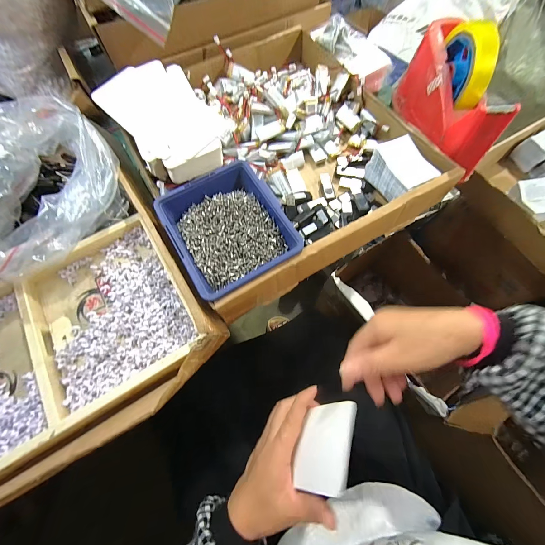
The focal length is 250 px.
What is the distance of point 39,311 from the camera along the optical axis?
0.972 feet

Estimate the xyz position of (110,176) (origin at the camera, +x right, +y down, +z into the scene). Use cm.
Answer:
(-19.9, -11.9, 31.3)

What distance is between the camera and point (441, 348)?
0.696ft

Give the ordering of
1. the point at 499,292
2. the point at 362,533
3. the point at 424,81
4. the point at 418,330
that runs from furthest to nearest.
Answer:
the point at 499,292 > the point at 424,81 > the point at 362,533 > the point at 418,330

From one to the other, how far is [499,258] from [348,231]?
22.98 inches

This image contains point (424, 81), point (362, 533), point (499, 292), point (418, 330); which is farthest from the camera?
point (499, 292)

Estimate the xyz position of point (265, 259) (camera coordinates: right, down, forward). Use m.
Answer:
(-0.008, -0.014, 0.283)

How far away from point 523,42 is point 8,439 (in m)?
1.491

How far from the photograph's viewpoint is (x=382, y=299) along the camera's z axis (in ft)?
3.163

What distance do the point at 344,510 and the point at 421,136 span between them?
46.7 centimetres

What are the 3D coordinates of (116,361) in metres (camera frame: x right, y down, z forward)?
(-0.169, 0.096, 0.275)

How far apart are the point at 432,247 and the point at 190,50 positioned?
0.769 meters

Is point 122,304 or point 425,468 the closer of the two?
point 122,304

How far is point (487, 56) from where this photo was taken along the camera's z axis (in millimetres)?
291

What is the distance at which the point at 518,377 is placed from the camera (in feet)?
0.612

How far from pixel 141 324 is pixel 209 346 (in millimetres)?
91

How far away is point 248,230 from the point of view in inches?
11.88

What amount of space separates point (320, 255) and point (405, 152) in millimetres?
211

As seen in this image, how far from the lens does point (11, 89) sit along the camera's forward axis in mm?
421

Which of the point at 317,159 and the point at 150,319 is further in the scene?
the point at 317,159

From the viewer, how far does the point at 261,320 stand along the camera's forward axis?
106.4 cm

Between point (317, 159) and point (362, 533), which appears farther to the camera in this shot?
point (317, 159)

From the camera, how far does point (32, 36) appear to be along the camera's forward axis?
1.305 feet
